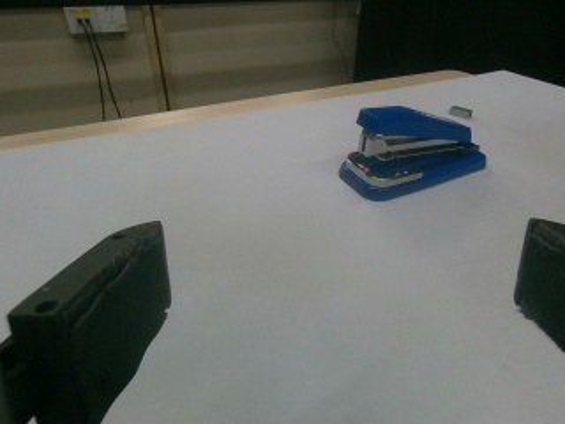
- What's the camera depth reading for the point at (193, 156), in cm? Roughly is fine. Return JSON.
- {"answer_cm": 35}
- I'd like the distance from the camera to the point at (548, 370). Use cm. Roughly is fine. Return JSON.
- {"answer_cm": 18}
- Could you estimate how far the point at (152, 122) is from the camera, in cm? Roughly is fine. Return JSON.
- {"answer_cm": 48}
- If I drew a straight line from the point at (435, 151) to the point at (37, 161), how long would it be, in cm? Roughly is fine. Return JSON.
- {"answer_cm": 34}
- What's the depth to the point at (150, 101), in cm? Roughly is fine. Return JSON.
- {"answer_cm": 145}
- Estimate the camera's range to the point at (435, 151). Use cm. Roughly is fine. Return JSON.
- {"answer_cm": 32}
